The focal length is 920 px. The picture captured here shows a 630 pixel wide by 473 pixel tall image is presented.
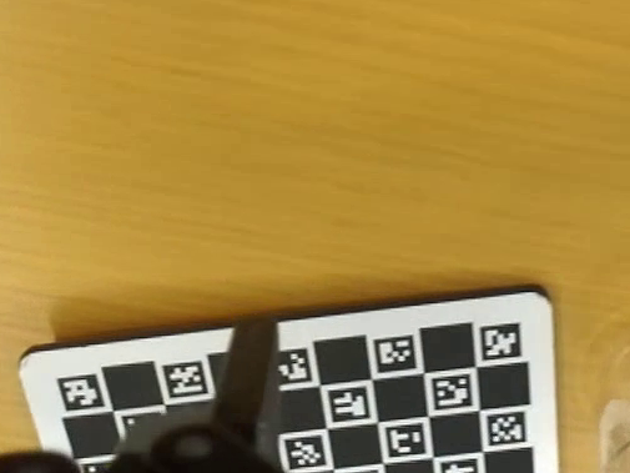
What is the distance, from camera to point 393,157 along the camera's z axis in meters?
0.323

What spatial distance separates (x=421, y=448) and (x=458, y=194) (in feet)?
0.347

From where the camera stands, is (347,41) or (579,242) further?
(579,242)

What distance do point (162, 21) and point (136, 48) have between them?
13mm

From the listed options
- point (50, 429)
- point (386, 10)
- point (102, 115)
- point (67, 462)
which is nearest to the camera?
point (67, 462)

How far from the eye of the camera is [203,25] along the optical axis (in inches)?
12.16

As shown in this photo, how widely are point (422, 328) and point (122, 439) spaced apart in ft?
0.409

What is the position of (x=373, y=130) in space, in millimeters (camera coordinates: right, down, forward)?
(21, -37, 320)

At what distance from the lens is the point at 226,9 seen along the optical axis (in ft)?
1.005

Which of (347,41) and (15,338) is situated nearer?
(347,41)

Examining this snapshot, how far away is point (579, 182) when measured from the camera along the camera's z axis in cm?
32.1

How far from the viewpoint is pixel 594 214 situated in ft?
1.069

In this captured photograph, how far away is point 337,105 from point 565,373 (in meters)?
0.139

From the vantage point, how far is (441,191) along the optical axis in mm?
327

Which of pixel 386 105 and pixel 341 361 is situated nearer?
pixel 386 105

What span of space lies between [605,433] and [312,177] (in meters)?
0.147

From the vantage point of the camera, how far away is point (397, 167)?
1.065 ft

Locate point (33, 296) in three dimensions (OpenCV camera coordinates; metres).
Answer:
(-0.108, 0.023, 0.358)

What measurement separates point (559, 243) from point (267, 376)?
219 mm

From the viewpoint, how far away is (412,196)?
32.9cm

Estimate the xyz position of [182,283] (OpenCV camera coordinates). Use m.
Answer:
(-0.050, 0.018, 0.351)

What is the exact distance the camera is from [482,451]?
0.362 metres

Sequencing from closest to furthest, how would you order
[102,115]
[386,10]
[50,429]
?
[386,10] < [102,115] < [50,429]
